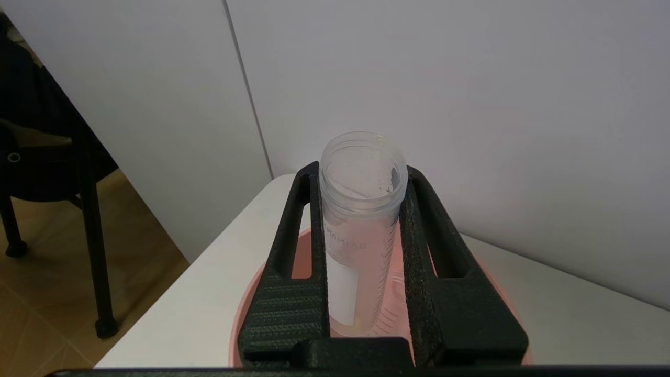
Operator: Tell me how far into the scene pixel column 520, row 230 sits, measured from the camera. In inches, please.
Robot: 10.5 inches
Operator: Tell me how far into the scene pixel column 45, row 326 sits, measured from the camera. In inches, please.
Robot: 41.3 inches
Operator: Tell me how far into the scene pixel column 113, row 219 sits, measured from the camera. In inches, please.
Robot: 54.1 inches
